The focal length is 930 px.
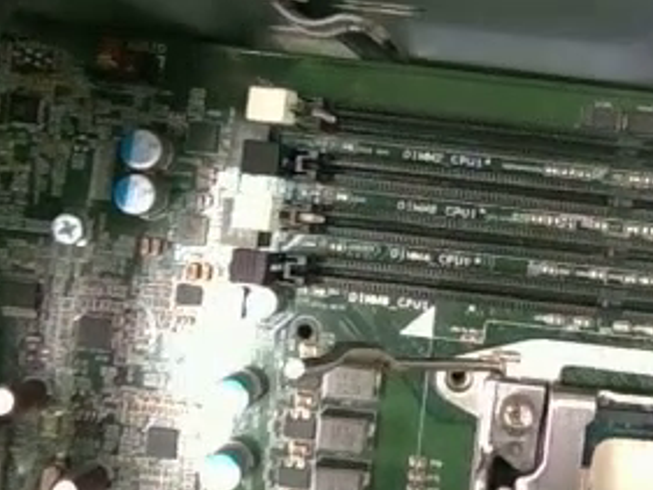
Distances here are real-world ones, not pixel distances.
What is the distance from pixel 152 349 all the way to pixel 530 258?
0.08 m

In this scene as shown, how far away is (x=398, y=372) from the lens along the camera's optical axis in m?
0.19

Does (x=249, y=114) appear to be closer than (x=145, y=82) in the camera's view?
Yes

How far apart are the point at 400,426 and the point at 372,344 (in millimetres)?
18

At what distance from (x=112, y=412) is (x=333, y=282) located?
0.176ft

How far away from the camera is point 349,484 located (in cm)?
18.8

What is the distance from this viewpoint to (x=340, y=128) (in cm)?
19.0

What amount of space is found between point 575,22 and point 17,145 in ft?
0.39

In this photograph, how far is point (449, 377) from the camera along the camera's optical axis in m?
0.19

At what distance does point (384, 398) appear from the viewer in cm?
19.4

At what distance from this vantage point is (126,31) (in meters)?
0.20

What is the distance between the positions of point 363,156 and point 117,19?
5.5 cm

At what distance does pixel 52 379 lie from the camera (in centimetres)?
20.4

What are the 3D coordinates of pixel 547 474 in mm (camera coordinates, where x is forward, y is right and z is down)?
(181, 44, 46)

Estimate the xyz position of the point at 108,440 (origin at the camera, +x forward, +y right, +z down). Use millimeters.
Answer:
(202, -45, 41)

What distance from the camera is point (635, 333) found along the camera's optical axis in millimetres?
184

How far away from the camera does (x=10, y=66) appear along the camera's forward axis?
0.668 ft

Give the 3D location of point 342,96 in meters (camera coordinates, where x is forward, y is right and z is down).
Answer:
(0.192, 0.004, -0.031)
